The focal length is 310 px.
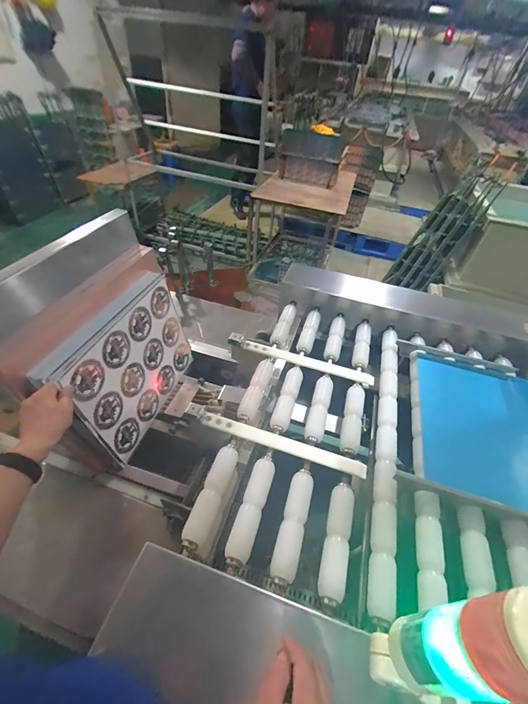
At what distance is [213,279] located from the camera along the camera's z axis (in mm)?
1489

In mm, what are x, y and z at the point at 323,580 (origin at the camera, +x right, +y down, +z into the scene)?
(96, 372, 501)

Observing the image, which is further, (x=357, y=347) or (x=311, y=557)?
(x=357, y=347)

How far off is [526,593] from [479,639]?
0.043 metres

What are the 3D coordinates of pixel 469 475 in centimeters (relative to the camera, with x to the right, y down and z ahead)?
(56.0, 33.8, 84.1)

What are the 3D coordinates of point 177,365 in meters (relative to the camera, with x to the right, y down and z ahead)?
(-0.272, 0.044, 0.969)

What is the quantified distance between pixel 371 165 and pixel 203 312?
1926 millimetres

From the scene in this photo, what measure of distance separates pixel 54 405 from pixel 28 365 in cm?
13.0

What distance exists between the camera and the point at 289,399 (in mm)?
742

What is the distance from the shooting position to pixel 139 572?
437 mm

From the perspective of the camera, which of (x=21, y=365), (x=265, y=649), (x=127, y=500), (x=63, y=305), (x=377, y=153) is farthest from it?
(x=377, y=153)

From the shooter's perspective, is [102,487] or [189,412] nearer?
[189,412]

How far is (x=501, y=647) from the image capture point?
0.180 m

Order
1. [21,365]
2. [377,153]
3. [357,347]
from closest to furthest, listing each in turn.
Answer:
[21,365] → [357,347] → [377,153]

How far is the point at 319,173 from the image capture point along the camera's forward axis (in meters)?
2.066

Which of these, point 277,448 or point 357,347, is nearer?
point 277,448

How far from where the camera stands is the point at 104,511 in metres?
0.727

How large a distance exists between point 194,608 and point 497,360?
0.947 metres

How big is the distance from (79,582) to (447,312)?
1.183 m

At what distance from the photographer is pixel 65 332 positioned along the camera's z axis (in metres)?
0.647

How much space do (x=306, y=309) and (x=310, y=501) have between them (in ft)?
2.035

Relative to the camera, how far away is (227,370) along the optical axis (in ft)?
3.557

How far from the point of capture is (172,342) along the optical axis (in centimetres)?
93.3
